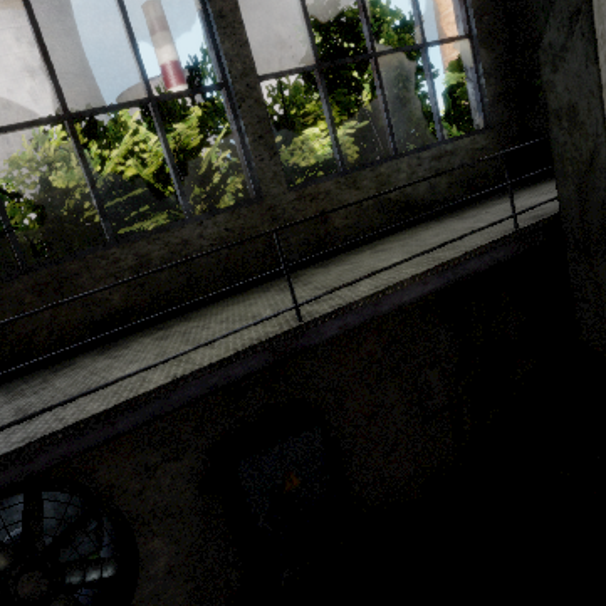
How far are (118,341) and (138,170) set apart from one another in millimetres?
6163

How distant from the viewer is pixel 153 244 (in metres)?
5.72

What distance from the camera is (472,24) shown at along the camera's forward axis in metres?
8.48

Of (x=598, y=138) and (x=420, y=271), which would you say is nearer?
(x=420, y=271)

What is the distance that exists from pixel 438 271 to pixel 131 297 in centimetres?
308

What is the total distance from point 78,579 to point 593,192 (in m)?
6.15

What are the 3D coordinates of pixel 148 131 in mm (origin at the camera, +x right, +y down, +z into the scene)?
(-3211, -3465, 11231)

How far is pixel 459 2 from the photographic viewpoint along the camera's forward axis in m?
8.47

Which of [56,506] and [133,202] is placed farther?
[133,202]

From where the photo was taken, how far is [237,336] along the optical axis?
3.95 m

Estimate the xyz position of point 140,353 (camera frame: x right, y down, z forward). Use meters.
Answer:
(-1.38, 0.43, 4.40)

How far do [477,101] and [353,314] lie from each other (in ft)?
19.1

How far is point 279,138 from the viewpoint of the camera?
12475mm

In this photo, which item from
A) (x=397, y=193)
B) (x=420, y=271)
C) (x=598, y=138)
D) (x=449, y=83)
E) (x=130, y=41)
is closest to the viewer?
(x=420, y=271)

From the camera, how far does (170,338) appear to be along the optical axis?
4695mm

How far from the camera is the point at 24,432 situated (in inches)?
117

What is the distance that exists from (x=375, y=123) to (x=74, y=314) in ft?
50.9

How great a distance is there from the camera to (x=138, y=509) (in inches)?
218

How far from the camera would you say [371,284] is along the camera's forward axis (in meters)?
4.47

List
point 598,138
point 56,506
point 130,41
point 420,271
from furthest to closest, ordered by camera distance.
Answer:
point 56,506 → point 130,41 → point 598,138 → point 420,271

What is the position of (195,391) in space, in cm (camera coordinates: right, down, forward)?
(-71, 59, 343)

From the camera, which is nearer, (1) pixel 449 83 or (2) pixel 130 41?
(2) pixel 130 41

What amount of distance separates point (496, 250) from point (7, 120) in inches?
2888
